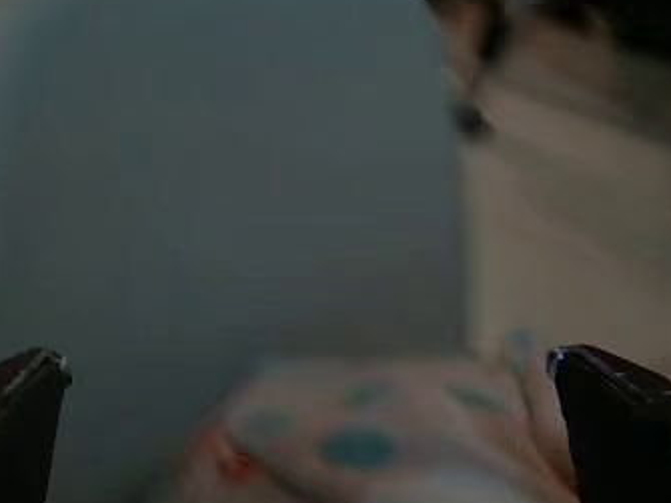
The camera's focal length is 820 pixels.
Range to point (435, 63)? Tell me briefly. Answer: That's 388 mm.
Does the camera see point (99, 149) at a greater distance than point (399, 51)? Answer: No
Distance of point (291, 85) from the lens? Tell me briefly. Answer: Roughly 351 mm.
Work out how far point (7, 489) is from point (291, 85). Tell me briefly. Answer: Best guess: 285 mm.
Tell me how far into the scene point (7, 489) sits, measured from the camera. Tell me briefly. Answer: It's about 83 mm away.
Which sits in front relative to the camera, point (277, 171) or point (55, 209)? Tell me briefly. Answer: The nearer one is point (55, 209).
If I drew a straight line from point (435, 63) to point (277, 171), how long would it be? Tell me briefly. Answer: Straight line: 93 mm.
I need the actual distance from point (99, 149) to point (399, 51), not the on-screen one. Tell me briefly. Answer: My estimate is 151 mm.
